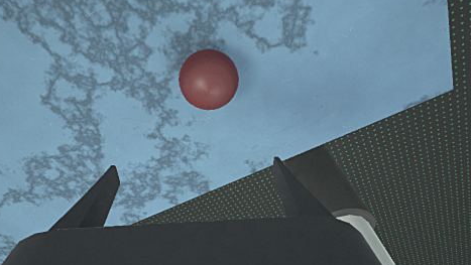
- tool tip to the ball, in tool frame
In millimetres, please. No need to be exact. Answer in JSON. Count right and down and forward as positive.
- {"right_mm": 10, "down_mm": -26, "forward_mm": 92}
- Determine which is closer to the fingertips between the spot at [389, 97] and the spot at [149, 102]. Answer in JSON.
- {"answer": "spot at [149, 102]"}
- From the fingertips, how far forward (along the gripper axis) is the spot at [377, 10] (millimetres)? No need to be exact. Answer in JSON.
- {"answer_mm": 140}
